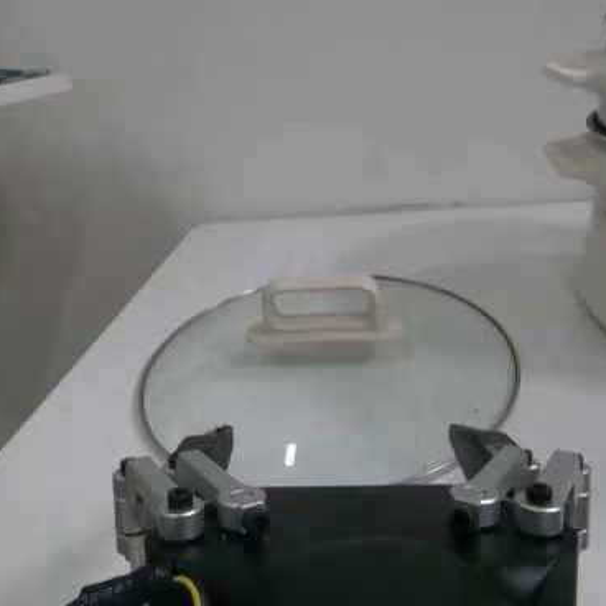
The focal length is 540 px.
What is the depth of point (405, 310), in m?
0.475
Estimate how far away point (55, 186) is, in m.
0.754
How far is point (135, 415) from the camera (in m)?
0.382
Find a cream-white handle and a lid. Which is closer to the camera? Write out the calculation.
Cream-white handle: at (603, 73), depth ≈ 34.1 cm
Lid: at (340, 366), depth ≈ 40.9 cm
Depths: 34.1 < 40.9
Closer: cream-white handle
